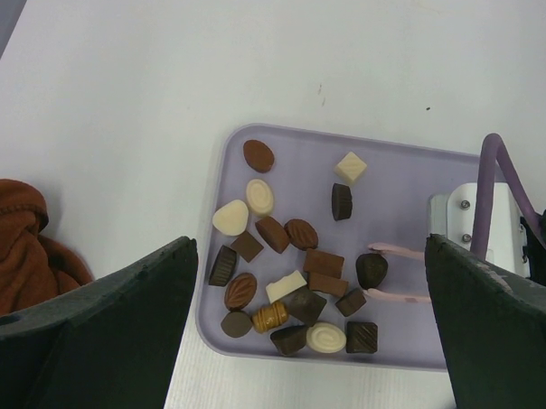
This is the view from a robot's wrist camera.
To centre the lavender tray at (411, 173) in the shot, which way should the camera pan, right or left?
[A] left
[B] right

[B]

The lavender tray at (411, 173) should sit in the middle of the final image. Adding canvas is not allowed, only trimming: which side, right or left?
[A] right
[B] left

[B]

